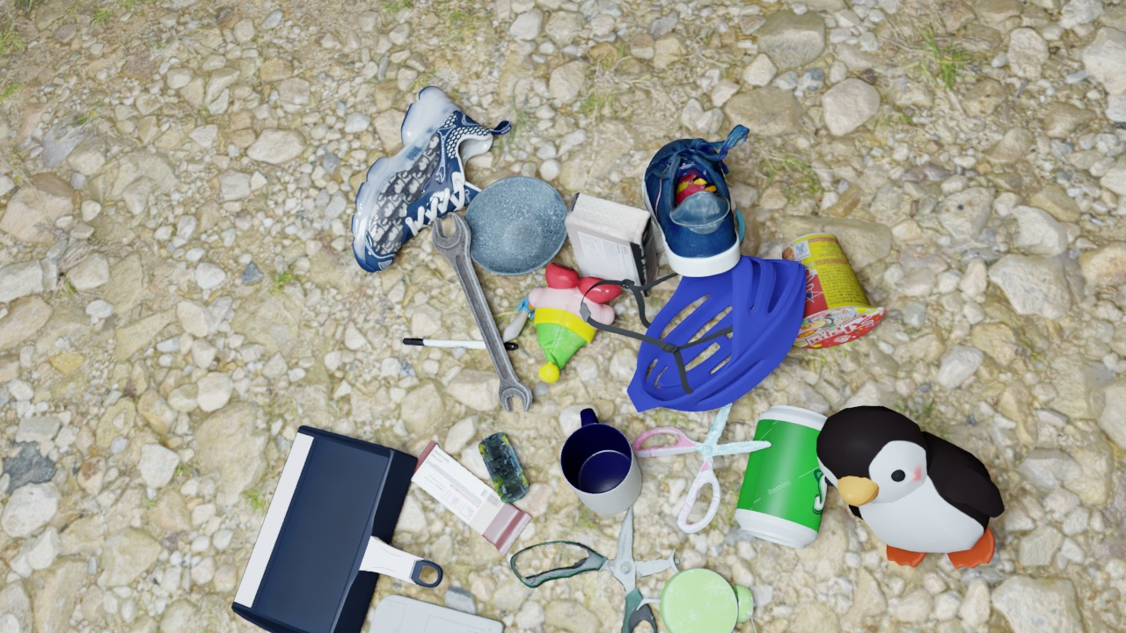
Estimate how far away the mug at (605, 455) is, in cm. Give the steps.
Opposite edges: (580, 413), (639, 496)
Real size across the view ≈ 11.5 cm
Apparent size = √((639 - 580)² + (496 - 413)²) = 102 px
Focal length ≈ 810 px
Depth = focal length · real size / apparent size = 810 · 11.5 / 102 = 91.3 cm
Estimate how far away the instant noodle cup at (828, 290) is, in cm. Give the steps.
Opposite edges: (828, 233), (828, 347)
Real size across the view ≈ 13.3 cm
Apparent size = 347 - 233 = 114 px
Depth = focal length · real size / apparent size = 810 · 13.3 / 114 = 94.5 cm
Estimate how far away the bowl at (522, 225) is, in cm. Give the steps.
Opposite edges: (465, 218), (565, 218)
Real size across the view ≈ 12.9 cm
Apparent size = 565 - 465 = 100 px
Depth = focal length · real size / apparent size = 810 · 12.9 / 100 = 104.5 cm
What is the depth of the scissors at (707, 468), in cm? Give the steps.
Opposite edges: (640, 457), (731, 403)
Real size across the view ≈ 11.7 cm
Apparent size = √((731 - 640)² + (457 - 403)²) = 106 px
Depth = focal length · real size / apparent size = 810 · 11.7 / 106 = 89.4 cm
